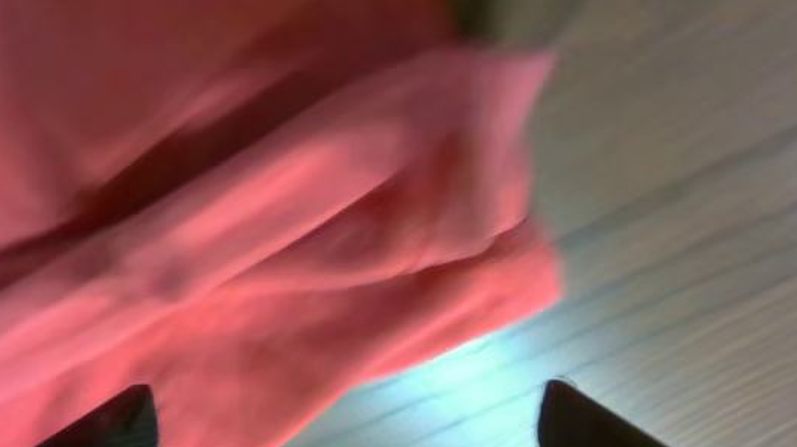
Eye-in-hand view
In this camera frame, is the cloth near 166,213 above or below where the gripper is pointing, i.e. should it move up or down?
up

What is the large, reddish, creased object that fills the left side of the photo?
It is a piece of cloth or fabric lying in folds.

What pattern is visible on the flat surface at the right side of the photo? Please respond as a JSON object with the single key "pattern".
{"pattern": "roughly parallel dark lines running diagonally"}

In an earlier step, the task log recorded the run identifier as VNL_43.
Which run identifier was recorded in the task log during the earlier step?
VNL_43

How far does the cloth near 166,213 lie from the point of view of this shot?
4.5 inches

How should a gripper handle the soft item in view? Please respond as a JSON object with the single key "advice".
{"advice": "Pinch a raised fold or an edge gently, then lift slowly so that it does not slip or bunch up."}

